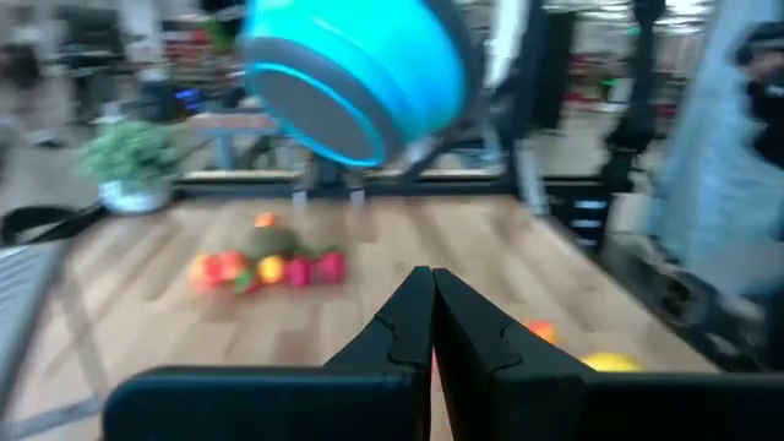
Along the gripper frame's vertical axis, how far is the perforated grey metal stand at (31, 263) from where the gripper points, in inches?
down: 1.9in
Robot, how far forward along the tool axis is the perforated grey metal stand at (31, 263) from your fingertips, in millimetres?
about 117mm
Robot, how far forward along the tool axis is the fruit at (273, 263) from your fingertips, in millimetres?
about 330mm
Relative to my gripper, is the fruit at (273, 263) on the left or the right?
left
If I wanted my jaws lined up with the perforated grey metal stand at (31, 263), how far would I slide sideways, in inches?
left: 9.0in
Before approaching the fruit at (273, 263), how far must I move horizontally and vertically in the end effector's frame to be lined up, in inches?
left: 6.1in / down: 5.9in
